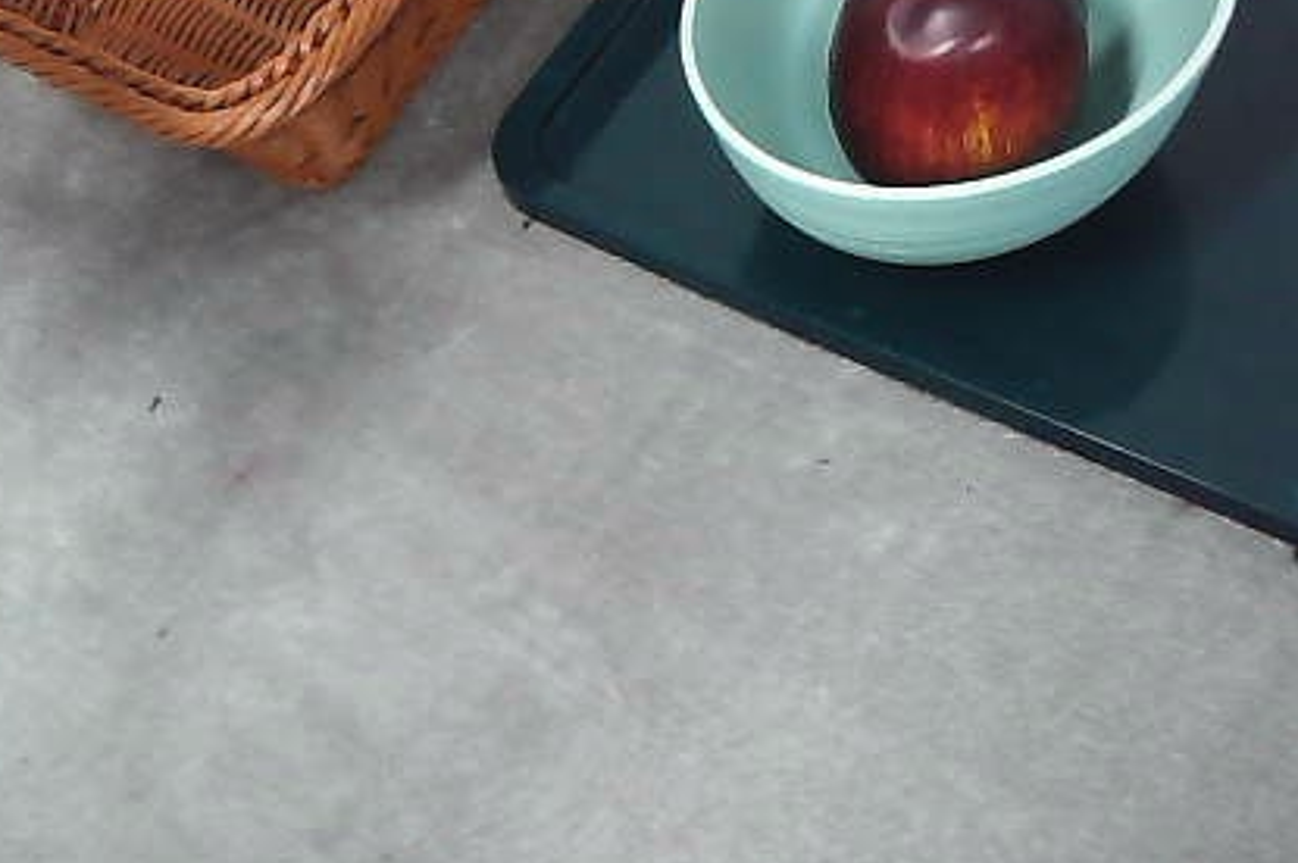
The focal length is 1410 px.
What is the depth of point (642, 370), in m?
0.37
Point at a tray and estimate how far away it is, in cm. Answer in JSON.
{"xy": [1268, 386], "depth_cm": 31.5}
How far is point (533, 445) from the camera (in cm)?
37.2
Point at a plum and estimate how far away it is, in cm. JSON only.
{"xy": [961, 42], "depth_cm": 31.7}
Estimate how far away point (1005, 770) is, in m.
0.30
